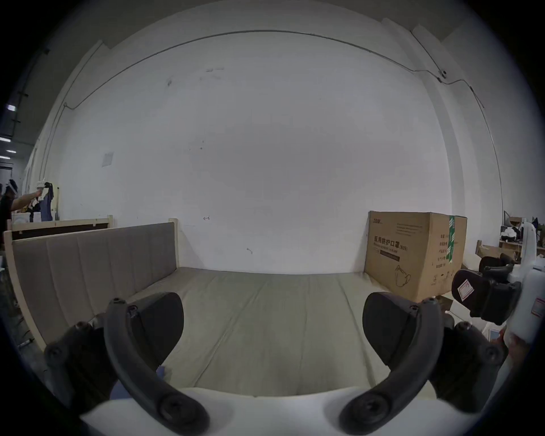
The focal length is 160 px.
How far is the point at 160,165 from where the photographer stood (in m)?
1.117

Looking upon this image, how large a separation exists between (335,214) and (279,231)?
444mm

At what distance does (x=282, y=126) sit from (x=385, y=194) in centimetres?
102.3

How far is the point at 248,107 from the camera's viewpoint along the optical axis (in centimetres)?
110.7

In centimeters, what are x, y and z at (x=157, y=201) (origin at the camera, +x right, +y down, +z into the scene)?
(-96.4, -14.6, 112.9)

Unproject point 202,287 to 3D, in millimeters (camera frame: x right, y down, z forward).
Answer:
(-408, 401, 825)

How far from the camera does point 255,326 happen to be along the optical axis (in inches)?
21.23

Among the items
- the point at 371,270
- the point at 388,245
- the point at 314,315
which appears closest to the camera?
the point at 314,315

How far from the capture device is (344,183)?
3.759 feet

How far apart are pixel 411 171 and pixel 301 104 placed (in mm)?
1196

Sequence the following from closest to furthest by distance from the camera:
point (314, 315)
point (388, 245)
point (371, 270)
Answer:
point (314, 315) → point (388, 245) → point (371, 270)

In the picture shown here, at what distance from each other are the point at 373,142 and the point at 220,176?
4.267 ft

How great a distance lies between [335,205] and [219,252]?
36.95 inches

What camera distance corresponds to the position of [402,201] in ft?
3.775

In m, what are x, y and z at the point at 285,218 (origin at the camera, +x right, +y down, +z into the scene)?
(0.095, 0.001, 1.155)

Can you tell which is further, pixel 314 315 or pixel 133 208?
pixel 133 208

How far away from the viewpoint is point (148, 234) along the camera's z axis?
0.775 meters

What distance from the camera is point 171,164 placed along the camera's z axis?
1.120 m

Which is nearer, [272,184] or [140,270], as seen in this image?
[140,270]

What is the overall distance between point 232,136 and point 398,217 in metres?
1.295

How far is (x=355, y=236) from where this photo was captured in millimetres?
1169

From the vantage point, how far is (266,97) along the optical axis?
1.101 m

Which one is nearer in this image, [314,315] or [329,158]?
[314,315]
